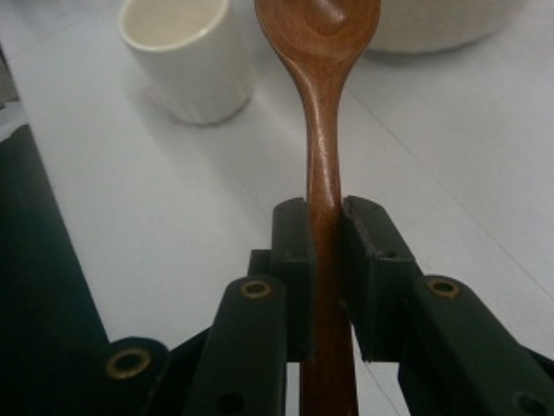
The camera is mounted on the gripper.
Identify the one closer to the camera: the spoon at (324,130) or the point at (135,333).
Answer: spoon at (324,130)
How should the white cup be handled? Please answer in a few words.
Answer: Gently, keeping it upright.
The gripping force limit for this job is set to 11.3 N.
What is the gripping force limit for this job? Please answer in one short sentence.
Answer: The gripping force limit is 11.3 N.
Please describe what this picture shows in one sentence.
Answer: A dark gripper holds a brown wooden spoon by its handle above a white surface, with a white cup and part of another pale, rounded object in the background.
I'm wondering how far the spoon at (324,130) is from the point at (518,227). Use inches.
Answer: 5.9
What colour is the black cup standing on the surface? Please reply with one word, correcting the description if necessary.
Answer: White
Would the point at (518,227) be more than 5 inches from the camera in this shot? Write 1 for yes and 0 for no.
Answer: 1
